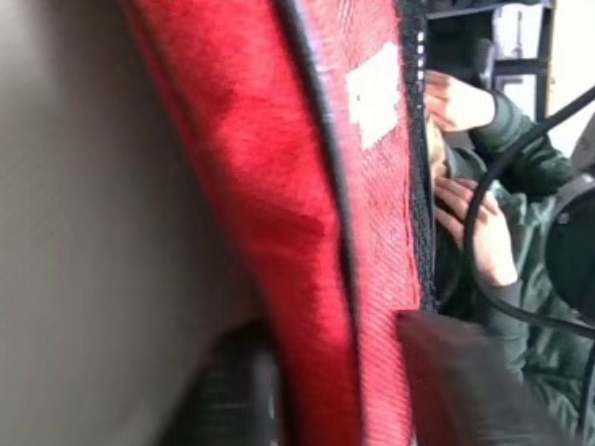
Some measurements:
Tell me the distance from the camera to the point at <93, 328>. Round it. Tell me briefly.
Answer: About 9 cm.
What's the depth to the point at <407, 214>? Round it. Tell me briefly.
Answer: Roughly 12 cm from the viewpoint.
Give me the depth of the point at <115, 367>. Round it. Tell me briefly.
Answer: It's roughly 10 cm from the lens.
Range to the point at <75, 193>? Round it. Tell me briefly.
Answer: It's about 9 cm away.
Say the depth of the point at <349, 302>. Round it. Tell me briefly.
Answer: I'd say 8 cm.
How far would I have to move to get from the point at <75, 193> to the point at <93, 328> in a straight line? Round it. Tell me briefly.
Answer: Somewhere around 2 cm.
